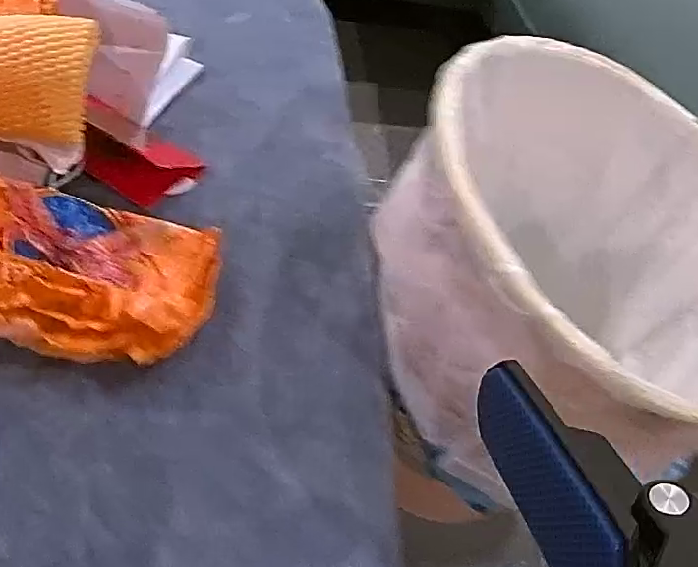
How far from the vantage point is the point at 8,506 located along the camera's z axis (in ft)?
0.699

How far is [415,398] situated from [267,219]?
0.125 m

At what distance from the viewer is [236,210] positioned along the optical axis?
329 mm

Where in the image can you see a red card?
(146, 158)

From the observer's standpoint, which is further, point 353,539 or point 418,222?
point 418,222

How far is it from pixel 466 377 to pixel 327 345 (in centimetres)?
7.0

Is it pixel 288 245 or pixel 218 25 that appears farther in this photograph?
pixel 218 25

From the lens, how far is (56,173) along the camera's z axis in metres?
0.298

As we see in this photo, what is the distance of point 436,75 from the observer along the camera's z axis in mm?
1192

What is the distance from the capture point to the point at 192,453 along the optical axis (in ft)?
0.820

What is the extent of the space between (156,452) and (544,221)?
1.046ft

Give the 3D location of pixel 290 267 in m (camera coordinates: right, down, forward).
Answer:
(-0.030, -0.008, 0.317)

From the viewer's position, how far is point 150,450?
0.246m

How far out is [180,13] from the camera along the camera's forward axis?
0.426 meters

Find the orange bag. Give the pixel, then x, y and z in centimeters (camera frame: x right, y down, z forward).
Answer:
[73, 281], at (-12.3, 0.1, 25.6)

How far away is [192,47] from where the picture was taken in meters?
0.402

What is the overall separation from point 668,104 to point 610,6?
0.486m

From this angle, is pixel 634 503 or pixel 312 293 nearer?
pixel 634 503

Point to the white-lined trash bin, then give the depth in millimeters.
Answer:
[613,232], 420 millimeters

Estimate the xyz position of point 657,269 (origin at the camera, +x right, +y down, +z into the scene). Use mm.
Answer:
(220, -3, 395)
